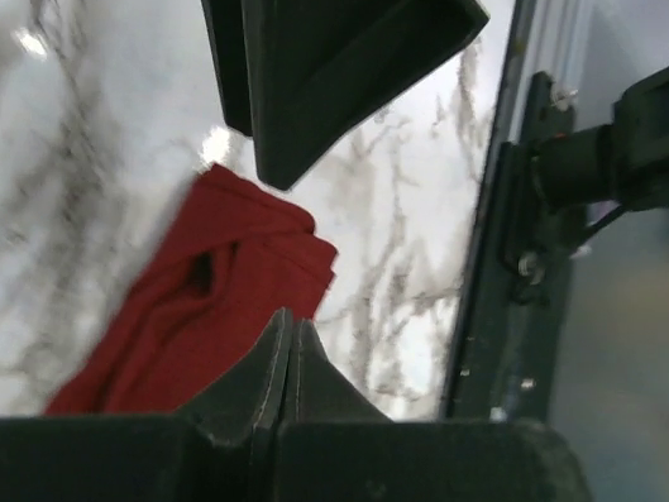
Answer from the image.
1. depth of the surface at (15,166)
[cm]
About 19.9cm from the camera.
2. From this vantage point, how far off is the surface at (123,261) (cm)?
It's 22.2cm away.
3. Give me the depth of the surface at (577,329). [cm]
Around 48.1cm.
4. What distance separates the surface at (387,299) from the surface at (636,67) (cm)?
They're about 53.3cm apart.
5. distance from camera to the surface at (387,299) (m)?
The surface at (387,299) sits about 0.327m away.
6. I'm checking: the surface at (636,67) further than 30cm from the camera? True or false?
true
